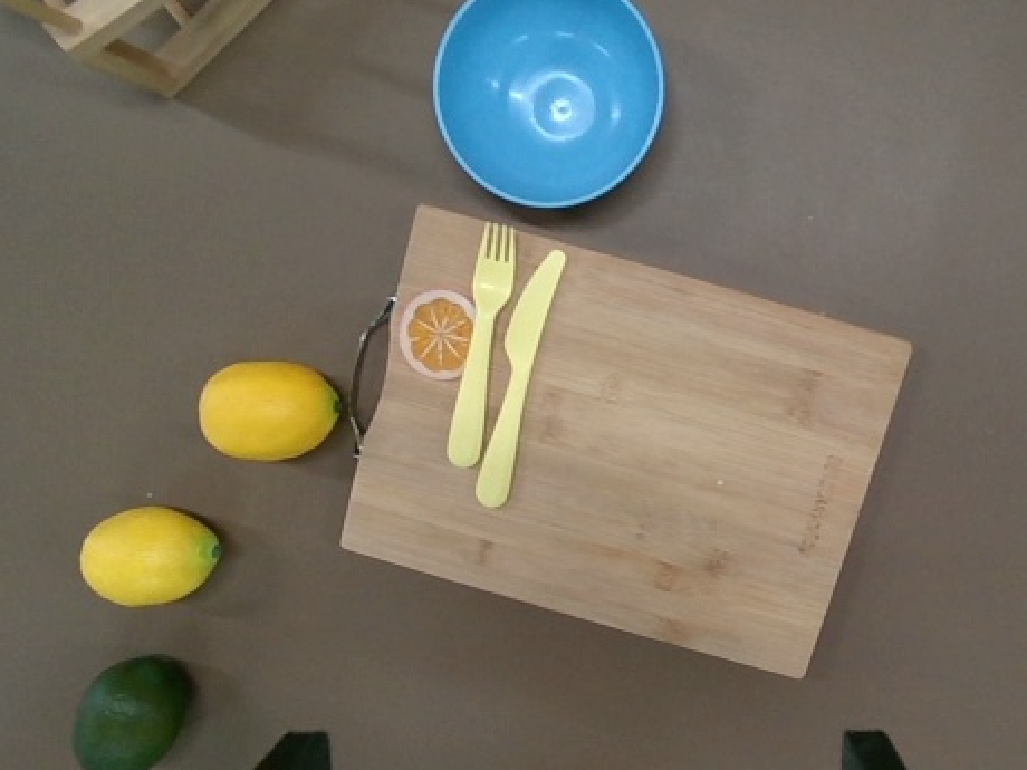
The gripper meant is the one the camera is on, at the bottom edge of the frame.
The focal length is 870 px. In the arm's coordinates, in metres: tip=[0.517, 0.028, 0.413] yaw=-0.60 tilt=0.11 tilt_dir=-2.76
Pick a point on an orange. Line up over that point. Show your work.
Orange: pixel (436, 324)
Going straight down, the gripper lands at: (665, 405)
Error right in the picture ≈ -0.147 m
Error up in the picture ≈ 0.056 m
Picture right, in the arm's axes = (cos(yaw), sin(yaw)) = (cos(-0.60), sin(-0.60)) = (0.825, -0.565)
Picture up, in the arm's axes = (-sin(yaw), cos(yaw)) = (0.565, 0.825)
Move = error right × picture right + error up × picture up = -0.147 × (0.825, -0.565) + 0.056 × (0.565, 0.825) = (-0.090, 0.129) m
New position = tip + move = (0.517, 0.028) + (-0.090, 0.129) = (0.427, 0.157) m
Distance to move = √((-0.090)² + 0.129²) = 0.157 m
Lined up to begin with (within 0.02 m)? 0.157 ≥ 0.02, so no
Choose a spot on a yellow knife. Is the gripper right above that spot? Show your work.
Yellow knife: pixel (525, 329)
Going straight down, the gripper lands at: (665, 405)
Error right in the picture ≈ -0.090 m
Error up in the picture ≈ 0.051 m
Picture right, in the arm's axes = (cos(yaw), sin(yaw)) = (cos(-0.60), sin(-0.60)) = (0.825, -0.565)
Picture up, in the arm's axes = (-sin(yaw), cos(yaw)) = (0.565, 0.825)
Move = error right × picture right + error up × picture up = -0.090 × (0.825, -0.565) + 0.051 × (0.565, 0.825) = (-0.045, 0.093) m
New position = tip + move = (0.517, 0.028) + (-0.045, 0.093) = (0.472, 0.121) m
Distance to move = √((-0.045)² + 0.093²) = 0.103 m
Lined up (within 0.02 m)? 0.103 ≥ 0.02, so no
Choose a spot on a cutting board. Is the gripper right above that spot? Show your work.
Cutting board: pixel (704, 429)
Going straight down, the gripper lands at: (665, 405)
Error right in the picture ≈ 0.024 m
Error up in the picture ≈ -0.016 m
Picture right, in the arm's axes = (cos(yaw), sin(yaw)) = (cos(-0.60), sin(-0.60)) = (0.825, -0.565)
Picture up, in the arm's axes = (-sin(yaw), cos(yaw)) = (0.565, 0.825)
Move = error right × picture right + error up × picture up = 0.024 × (0.825, -0.565) + (-0.016) × (0.565, 0.825) = (0.011, -0.027) m
New position = tip + move = (0.517, 0.028) + (0.011, -0.027) = (0.528, 0.001) m
Distance to move = √(0.011² + (-0.027)²) = 0.029 m
Lined up (within 0.02 m)? 0.029 ≥ 0.02, so no
